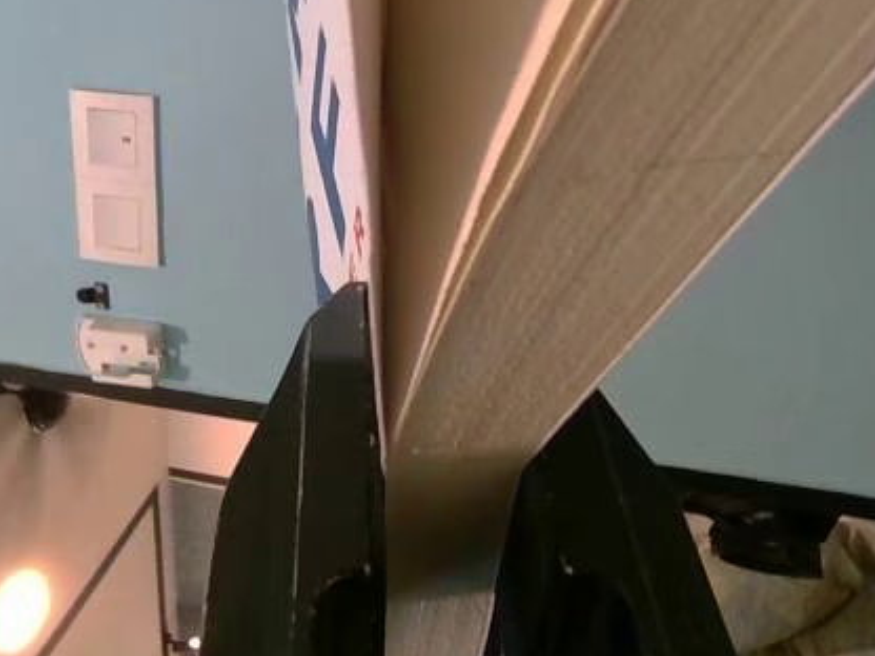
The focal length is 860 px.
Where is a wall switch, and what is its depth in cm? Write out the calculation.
Location: (118, 177)
Opposite edges: (112, 94), (119, 264)
Span in the image = √((119 − 112)² + (264 − 94)²) = 170 px
Real span ≈ 15.2 cm
Distance from the camera = focal length × real span ÷ span in the image = 860 × 15.2 ÷ 170 = 76.9 cm
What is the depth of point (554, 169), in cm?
5.5
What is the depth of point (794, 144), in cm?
5.6
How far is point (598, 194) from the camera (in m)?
0.056
